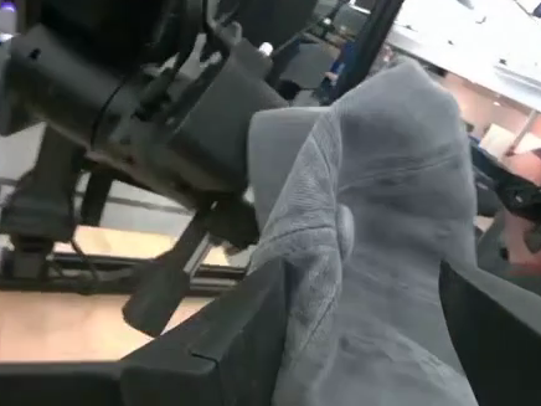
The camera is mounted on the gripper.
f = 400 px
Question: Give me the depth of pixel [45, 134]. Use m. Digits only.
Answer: 0.556

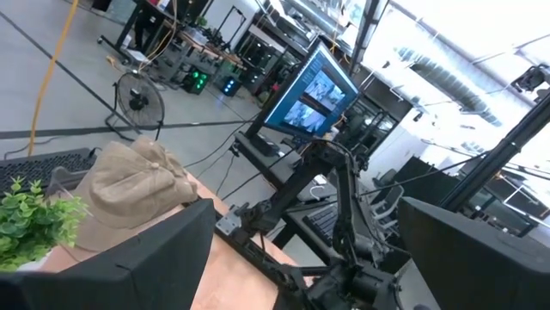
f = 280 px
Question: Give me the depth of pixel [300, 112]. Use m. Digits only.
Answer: 1.371

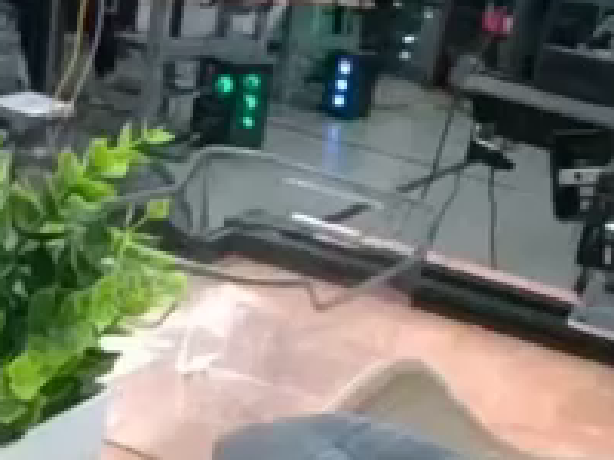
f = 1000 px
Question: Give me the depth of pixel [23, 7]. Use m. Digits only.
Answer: 5.063

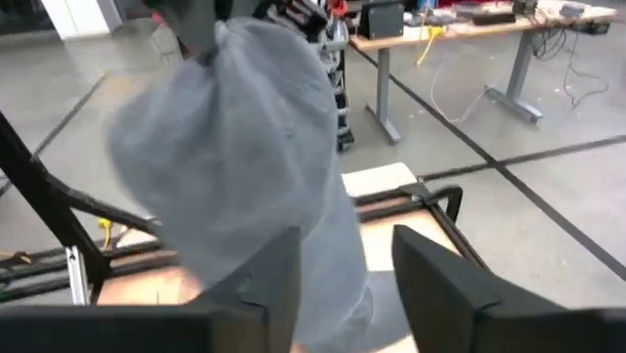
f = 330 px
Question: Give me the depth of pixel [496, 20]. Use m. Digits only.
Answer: 2.353

